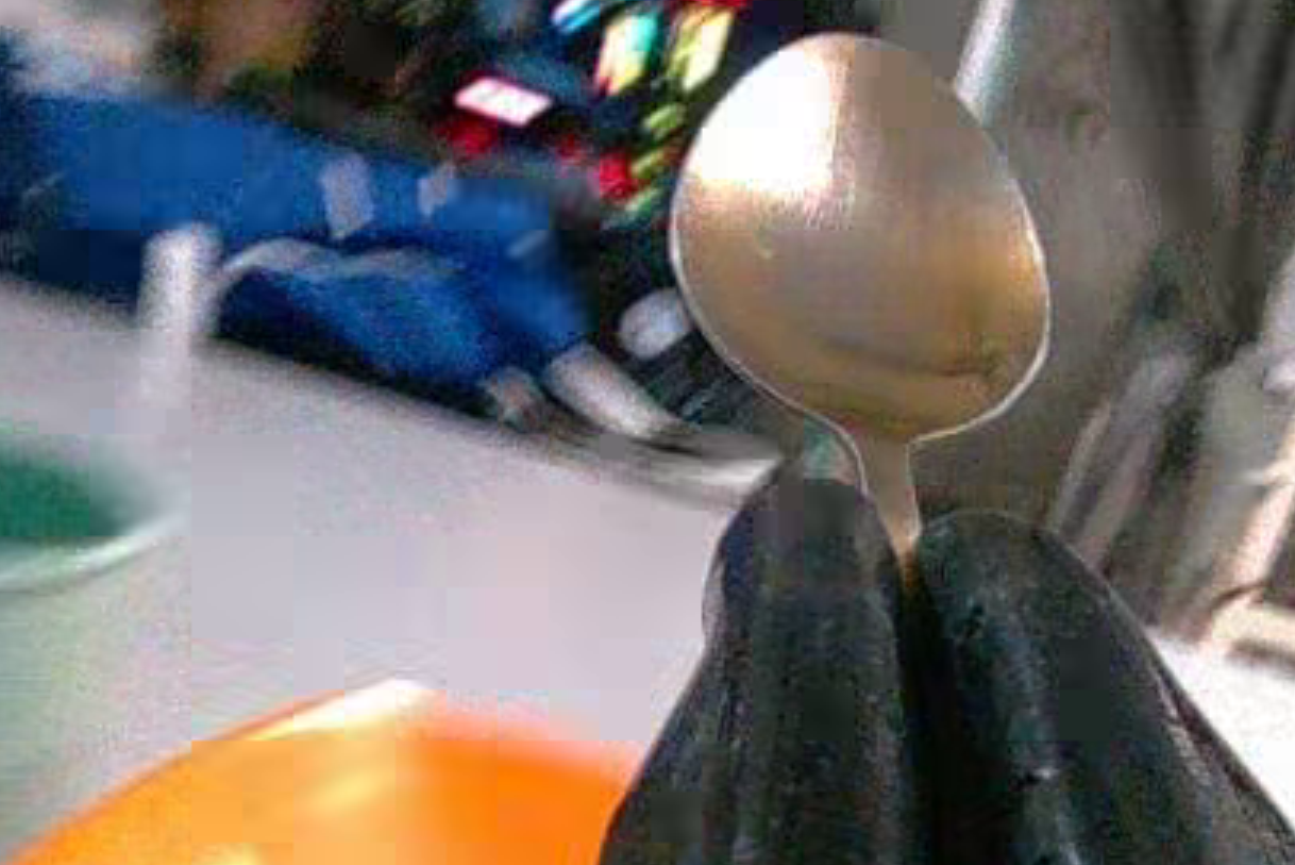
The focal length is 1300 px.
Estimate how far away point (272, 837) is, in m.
0.21
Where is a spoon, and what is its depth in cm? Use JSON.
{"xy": [865, 272], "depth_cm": 13.2}
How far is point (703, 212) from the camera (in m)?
0.13
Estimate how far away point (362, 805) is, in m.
0.23
